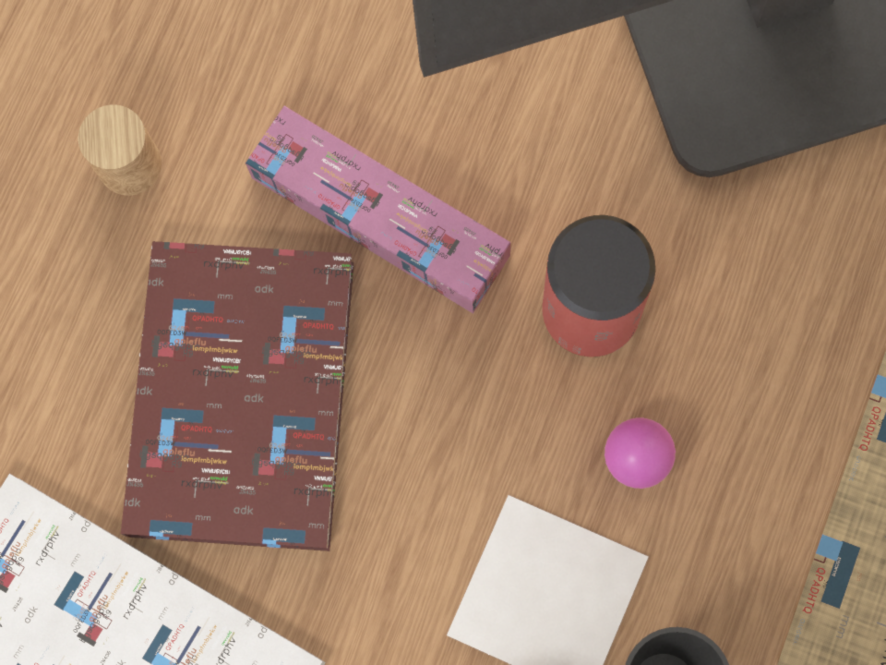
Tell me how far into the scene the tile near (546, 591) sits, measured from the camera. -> 117.6 cm
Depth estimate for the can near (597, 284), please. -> 109.5 cm
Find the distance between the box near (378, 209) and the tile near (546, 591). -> 27.4 cm
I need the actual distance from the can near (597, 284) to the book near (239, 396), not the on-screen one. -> 25.5 cm
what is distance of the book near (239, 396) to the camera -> 118.7 cm
